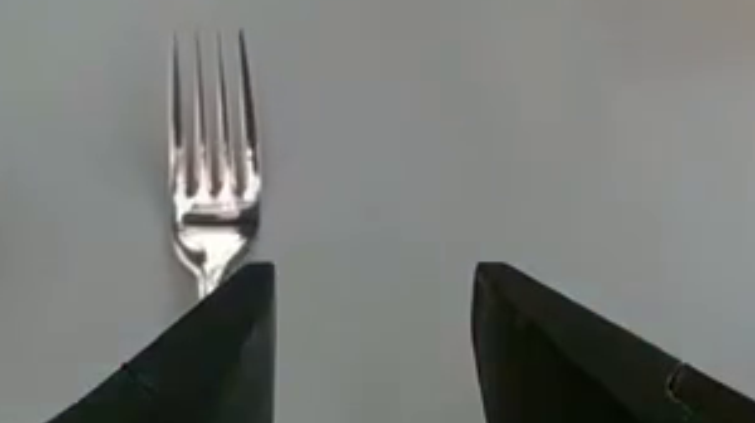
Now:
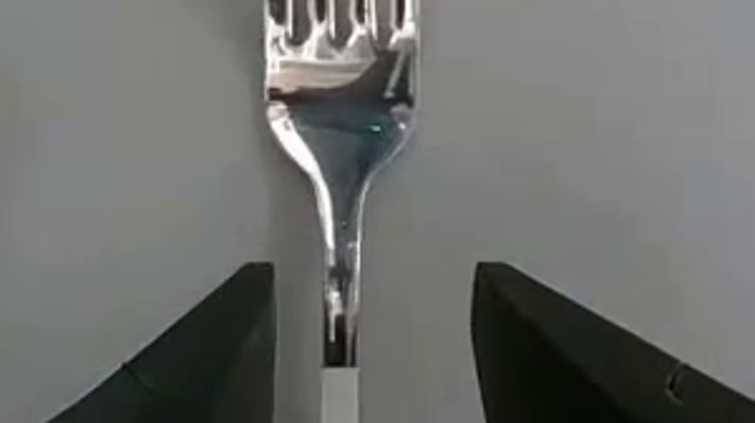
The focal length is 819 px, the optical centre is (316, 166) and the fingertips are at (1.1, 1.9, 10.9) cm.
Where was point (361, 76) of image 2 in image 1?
[231, 209]
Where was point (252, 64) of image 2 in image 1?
[165, 206]
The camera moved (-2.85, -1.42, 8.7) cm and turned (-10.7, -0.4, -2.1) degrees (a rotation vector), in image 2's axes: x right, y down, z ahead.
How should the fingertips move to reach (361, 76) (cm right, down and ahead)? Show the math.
Same point in image 1: (231, 209)
Lens distortion: small
With the camera's turn undone = (231, 209) rotated by (10.7, 0.4, 2.1) degrees = (237, 52)
Shift in x = 237 − 361 = -124 px
Pixels from centre = 237 − 316 = -79 px
Depth = (focal length × move right − pixels from centre × move ahead) ÷ shift = (819 × (-2.85) − (-79) × 8.7) ÷ (-124) = (-2334.15 − (-687.3)) ÷ (-124) = -1646.85 ÷ (-124) = 13.3 cm
Right of the camera = (x − centre x) × depth ÷ focal length = (361 − 316) × 13.3 ÷ 819 = 0.7 cm
Down from the camera = (y − centre y) × depth ÷ focal length = (76 − 166) × 13.3 ÷ 819 = -1.5 cm
From the fingertips = (right, down, depth) − fingertips = (0.7, -1.5, 13.3) − (1.1, 1.9, 10.9) = (-0.4, -3.4, 2.4) cm
Would closing now pinch that exact spot? no
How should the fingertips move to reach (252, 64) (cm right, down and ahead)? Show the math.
Same point in image 1: (165, 206)
Lens distortion: small
With the camera's turn undone = (165, 206) rotated by (10.7, 0.4, 2.1) degrees = (171, 47)
Shift in x = 171 − 252 = -81 px
Pixels from centre = 171 − 316 = -145 px
Depth = (focal length × move right − pixels from centre × move ahead) ÷ shift = (819 × (-2.85) − (-145) × 8.7) ÷ (-81) = (-2334.15 − (-1261.5)) ÷ (-81) = -1072.65 ÷ (-81) = 13.2 cm
Right of the camera = (x − centre x) × depth ÷ focal length = (252 − 316) × 13.2 ÷ 819 = -1.0 cm
Down from the camera = (y − centre y) × depth ÷ focal length = (64 − 166) × 13.2 ÷ 819 = -1.6 cm
From the fingertips = (right, down, depth) − fingertips = (-1.0, -1.6, 13.2) − (1.1, 1.9, 10.9) = (-2.1, -3.5, 2.3) cm
Would closing now pinch that exact spot? no
